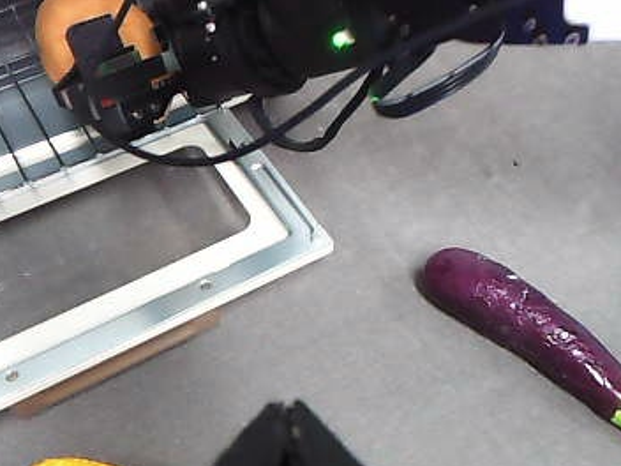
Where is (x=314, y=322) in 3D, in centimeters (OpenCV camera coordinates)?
(0.3, 5.9, 52.6)

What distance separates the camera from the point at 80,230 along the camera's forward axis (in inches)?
22.19

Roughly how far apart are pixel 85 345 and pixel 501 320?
9.97 inches

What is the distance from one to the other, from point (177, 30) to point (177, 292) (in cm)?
16.4

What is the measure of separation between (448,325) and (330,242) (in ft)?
0.313

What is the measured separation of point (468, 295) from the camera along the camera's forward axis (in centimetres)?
50.8

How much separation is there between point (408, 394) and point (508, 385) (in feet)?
0.207

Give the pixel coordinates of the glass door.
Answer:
(62, 274)

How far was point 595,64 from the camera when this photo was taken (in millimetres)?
668

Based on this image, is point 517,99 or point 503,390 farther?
point 517,99

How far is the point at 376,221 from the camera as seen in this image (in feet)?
1.882

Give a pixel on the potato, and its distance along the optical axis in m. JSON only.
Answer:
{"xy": [53, 18], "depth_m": 0.468}

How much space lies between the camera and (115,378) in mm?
498

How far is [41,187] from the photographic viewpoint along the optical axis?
53.7 cm

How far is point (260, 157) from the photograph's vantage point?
568mm

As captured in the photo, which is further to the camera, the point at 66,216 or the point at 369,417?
the point at 66,216

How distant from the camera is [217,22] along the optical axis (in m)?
0.380

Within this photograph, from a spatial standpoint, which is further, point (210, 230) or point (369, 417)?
point (210, 230)

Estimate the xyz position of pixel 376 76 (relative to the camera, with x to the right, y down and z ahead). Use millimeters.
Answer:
(31, -73, 379)
